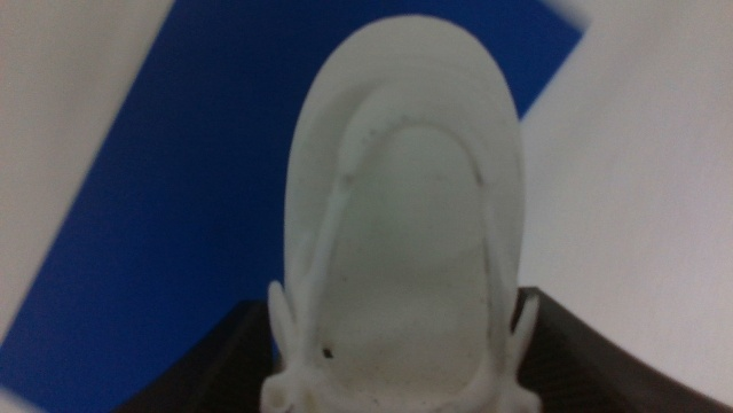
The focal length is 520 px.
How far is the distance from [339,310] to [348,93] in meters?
0.06

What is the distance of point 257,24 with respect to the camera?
0.15 metres

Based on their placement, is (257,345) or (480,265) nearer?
(257,345)

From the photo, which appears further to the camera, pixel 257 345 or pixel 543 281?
pixel 543 281

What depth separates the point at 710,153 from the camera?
0.539 feet

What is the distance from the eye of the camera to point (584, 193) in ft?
0.56

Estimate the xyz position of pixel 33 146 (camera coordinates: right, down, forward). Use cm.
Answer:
(-10.9, -2.0, 16.7)

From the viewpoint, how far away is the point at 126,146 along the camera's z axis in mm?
164

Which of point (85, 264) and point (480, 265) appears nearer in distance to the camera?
point (480, 265)

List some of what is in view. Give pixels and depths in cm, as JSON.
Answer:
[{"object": "mat", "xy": [196, 196], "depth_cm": 16.7}, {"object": "shoe", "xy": [408, 218], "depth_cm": 13.2}]

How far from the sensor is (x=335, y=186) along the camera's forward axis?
0.14 m

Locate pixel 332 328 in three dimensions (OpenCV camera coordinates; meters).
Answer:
(-0.010, 0.031, 0.135)

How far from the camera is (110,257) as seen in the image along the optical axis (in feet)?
0.57

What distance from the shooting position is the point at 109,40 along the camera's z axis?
0.16m

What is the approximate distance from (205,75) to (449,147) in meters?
0.08

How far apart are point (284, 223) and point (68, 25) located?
0.09m

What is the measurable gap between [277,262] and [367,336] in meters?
0.05

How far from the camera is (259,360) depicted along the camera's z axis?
0.11 metres
